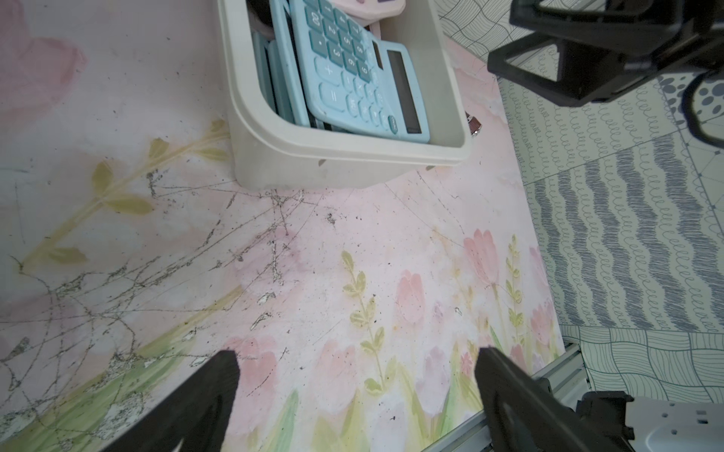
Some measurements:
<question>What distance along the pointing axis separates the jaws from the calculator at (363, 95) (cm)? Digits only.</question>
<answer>18.0</answer>
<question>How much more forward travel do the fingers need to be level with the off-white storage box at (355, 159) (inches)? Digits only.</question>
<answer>4.2</answer>
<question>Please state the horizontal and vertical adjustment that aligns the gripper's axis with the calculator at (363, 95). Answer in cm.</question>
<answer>right by 0.5, up by 7.9</answer>
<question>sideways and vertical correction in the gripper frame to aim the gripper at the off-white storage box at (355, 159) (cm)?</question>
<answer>left by 0.1, up by 4.5</answer>
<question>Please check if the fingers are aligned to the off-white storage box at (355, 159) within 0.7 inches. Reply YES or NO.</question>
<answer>NO</answer>
